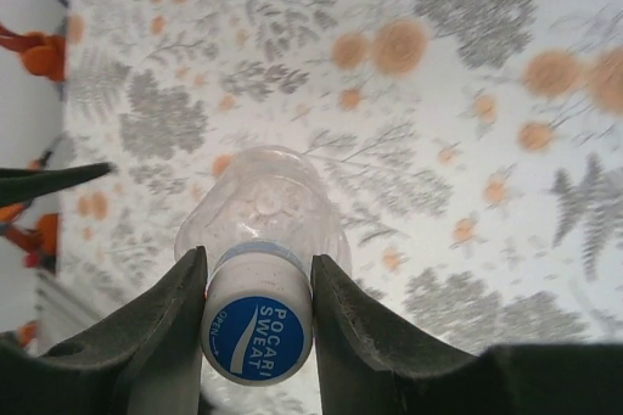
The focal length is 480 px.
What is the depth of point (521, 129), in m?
0.311
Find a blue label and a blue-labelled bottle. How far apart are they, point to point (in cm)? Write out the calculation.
Blue label: at (257, 335), depth: about 12.1 cm
Blue-labelled bottle: at (254, 293), depth: about 11.9 cm
Offset in the image plane: about 1.1 cm
Depth offset = 12.1 - 11.9 = 0.2 cm
Total distance = sqrt(offset in the image plane^2 + depth offset^2) = sqrt(1.1^2 + 0.2^2) = 1.1 cm
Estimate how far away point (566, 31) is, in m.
0.290
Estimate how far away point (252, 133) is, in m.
0.457
